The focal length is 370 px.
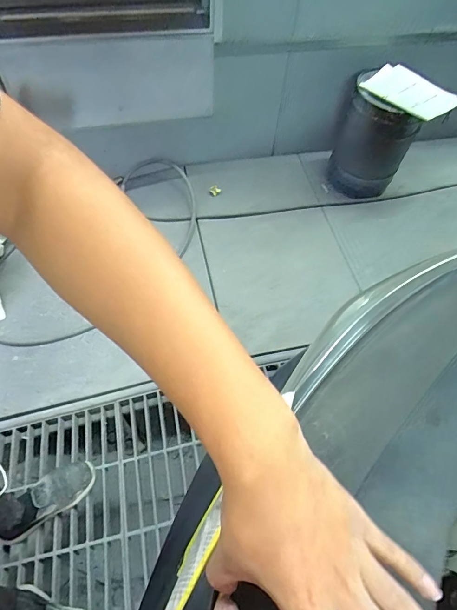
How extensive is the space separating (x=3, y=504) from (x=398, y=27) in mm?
1808

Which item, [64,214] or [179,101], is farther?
[179,101]

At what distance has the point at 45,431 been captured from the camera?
3.617ft

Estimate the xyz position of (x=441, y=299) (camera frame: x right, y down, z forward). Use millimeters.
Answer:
(203, -5, 351)

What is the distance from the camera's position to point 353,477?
0.297 meters

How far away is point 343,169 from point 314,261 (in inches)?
15.94

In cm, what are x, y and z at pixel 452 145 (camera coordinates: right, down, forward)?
(111.0, -78.8, 182.4)

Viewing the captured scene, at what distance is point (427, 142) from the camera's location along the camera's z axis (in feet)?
5.879

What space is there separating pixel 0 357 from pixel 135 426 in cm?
51.0

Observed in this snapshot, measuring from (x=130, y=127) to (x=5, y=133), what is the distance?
1.369m

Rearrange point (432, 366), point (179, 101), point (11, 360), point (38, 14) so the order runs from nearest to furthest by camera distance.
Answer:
point (432, 366)
point (38, 14)
point (11, 360)
point (179, 101)

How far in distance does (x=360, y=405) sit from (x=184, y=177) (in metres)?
1.319

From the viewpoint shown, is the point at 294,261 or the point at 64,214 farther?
the point at 294,261

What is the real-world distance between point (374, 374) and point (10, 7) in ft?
4.101

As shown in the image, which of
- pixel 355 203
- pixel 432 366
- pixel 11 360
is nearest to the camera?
pixel 432 366

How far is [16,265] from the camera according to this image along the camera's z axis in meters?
1.353

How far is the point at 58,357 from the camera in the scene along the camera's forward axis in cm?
119.3

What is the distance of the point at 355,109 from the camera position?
1.387 meters

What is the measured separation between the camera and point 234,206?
1446mm

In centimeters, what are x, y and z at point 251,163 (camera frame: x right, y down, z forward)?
(10.1, -61.0, 158.9)

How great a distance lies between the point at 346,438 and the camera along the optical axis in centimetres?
30.8

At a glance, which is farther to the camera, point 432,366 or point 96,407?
point 96,407

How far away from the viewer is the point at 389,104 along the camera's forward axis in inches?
50.79
